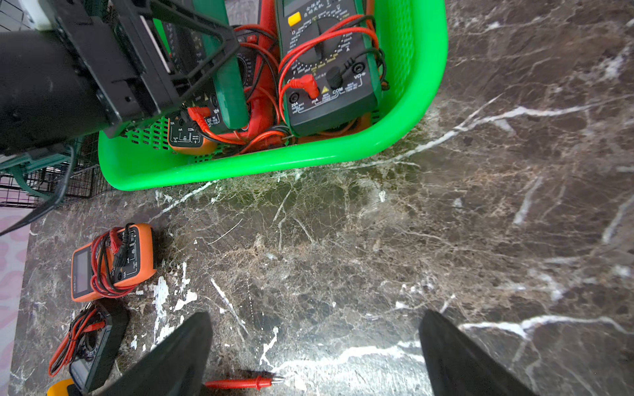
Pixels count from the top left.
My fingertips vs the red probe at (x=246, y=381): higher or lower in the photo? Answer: Higher
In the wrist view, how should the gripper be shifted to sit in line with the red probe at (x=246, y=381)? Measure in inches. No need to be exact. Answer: 3 inches to the left, 8 inches down
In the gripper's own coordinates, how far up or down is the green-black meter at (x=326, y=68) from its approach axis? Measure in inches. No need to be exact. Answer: 4 inches up
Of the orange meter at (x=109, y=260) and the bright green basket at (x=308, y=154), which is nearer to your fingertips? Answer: The bright green basket
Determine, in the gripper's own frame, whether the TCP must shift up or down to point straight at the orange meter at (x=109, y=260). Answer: Down
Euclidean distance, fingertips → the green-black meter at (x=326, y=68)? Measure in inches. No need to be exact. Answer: About 7 inches
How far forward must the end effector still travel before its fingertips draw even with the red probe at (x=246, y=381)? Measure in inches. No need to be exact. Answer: About 3 inches
